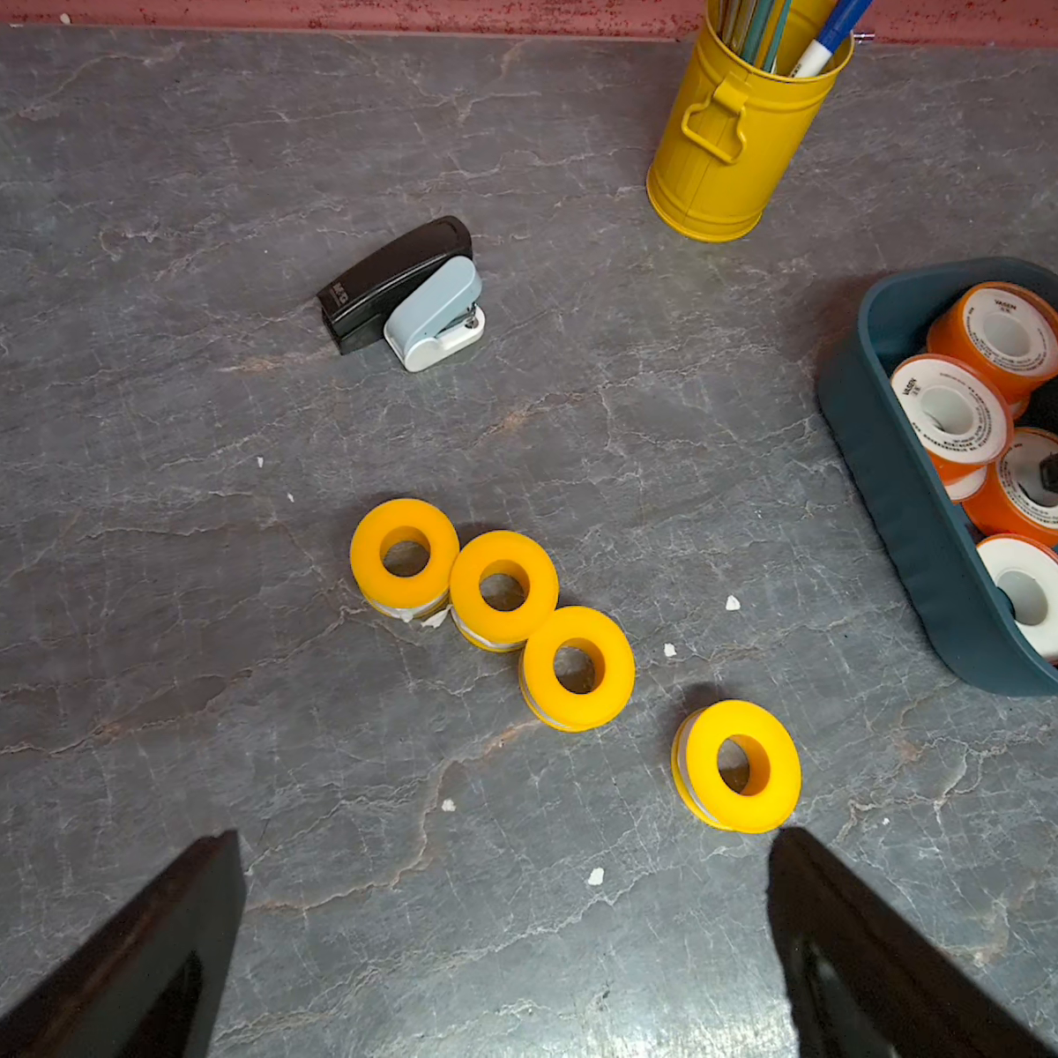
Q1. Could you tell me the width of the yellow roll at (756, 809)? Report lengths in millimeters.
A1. 62 millimeters

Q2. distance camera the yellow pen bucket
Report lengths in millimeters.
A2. 357 millimeters

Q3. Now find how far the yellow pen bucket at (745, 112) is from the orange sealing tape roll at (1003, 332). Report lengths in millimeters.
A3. 211 millimeters

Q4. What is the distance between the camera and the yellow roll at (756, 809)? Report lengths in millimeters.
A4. 287 millimeters

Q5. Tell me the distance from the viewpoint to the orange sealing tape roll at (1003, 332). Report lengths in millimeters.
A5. 379 millimeters

